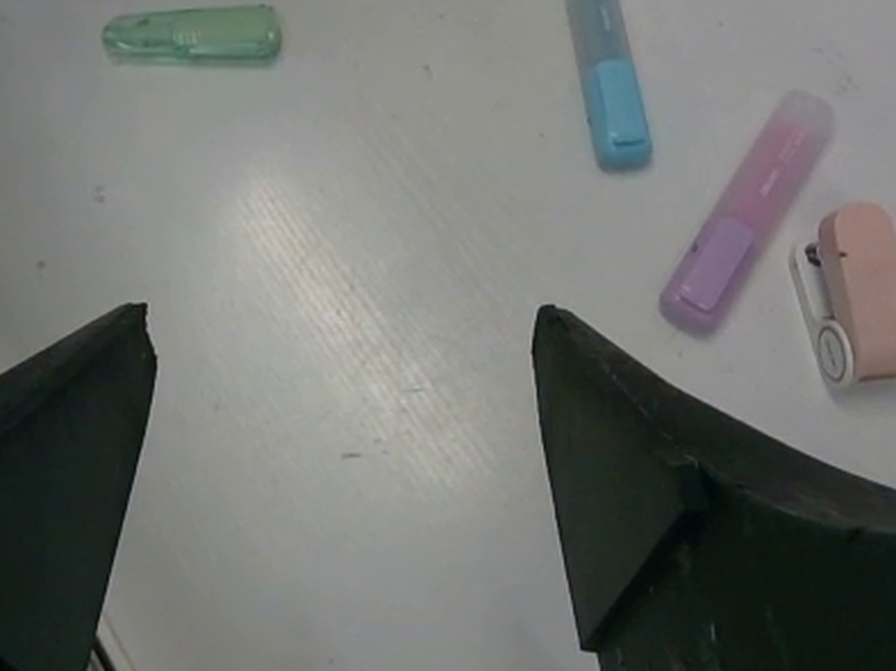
- Teleop here, how wide is the pink-purple marker at 744,242 so I can set the jaws?
- 2.4 cm
- Estimate the distance that separates the pink eraser at 863,292 and the pink-purple marker at 744,242.
- 4.7 cm
- What is the true 3D distance from the green marker at 192,35 to the blue marker at 608,85?
- 19.5 cm
